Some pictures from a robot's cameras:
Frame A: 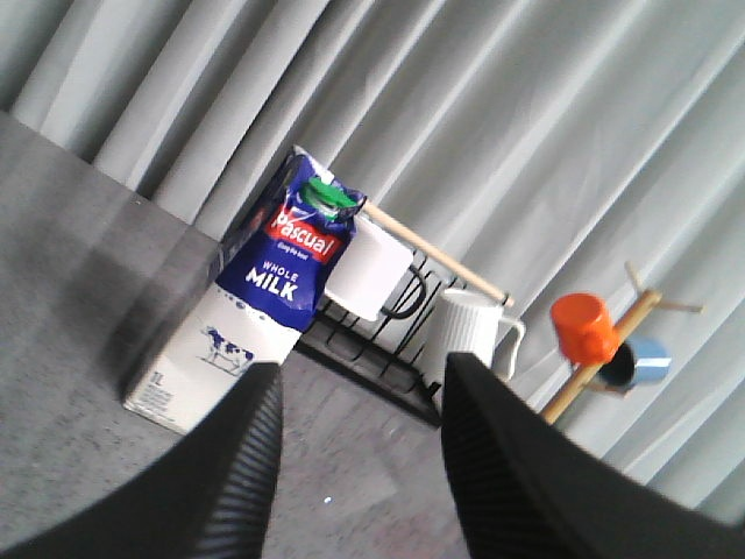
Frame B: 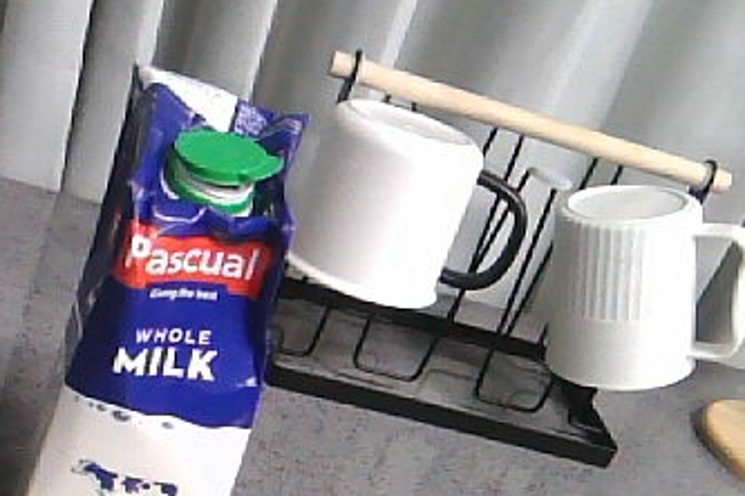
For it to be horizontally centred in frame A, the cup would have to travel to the left.
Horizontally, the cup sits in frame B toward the right.
